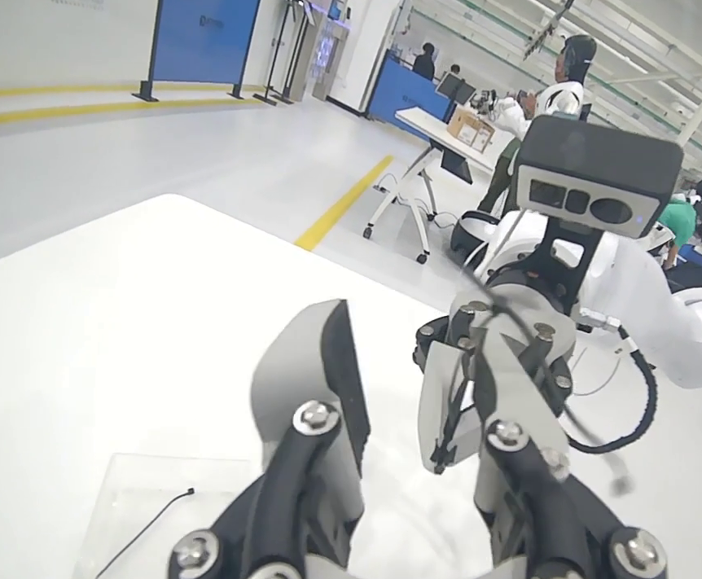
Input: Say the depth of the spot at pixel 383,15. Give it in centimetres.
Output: 479.4 cm
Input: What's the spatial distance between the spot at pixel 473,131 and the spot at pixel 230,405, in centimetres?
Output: 243.4 cm
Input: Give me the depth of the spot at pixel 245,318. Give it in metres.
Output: 0.521 m
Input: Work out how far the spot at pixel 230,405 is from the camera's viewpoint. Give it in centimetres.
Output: 39.8 cm
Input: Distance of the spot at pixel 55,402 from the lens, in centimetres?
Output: 34.4 cm
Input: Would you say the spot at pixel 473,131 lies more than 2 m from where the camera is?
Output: yes
